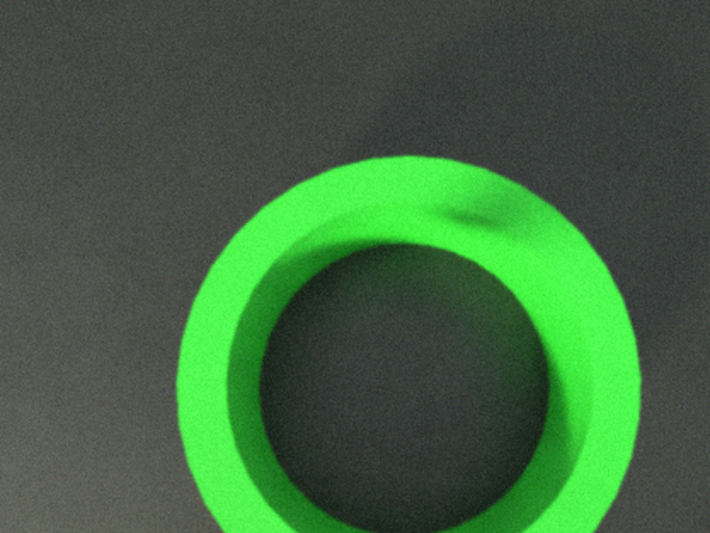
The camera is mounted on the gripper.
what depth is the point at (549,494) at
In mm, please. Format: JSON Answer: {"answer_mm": 181}
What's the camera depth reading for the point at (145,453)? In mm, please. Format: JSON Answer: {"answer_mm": 225}
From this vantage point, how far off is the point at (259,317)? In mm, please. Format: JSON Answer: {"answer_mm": 204}
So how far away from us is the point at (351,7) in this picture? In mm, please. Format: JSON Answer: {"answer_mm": 242}
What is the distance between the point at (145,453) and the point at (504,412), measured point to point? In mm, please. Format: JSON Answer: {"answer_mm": 93}
